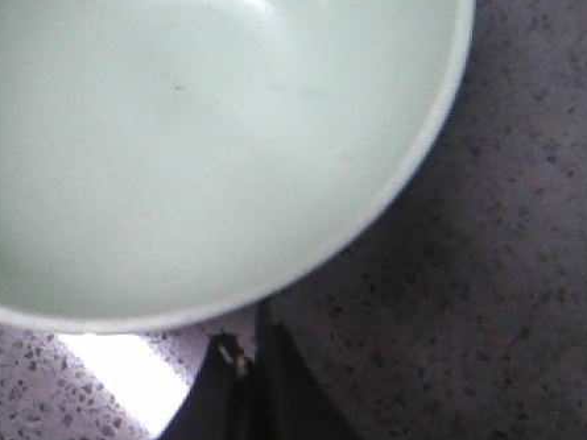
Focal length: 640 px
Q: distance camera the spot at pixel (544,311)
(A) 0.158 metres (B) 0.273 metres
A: A
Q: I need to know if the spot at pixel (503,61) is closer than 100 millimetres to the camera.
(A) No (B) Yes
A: A
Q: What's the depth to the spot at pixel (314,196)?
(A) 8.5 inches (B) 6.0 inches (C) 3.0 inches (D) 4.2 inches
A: B
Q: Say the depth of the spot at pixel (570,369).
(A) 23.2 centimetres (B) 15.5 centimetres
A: B
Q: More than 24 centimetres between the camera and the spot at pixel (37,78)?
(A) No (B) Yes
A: A
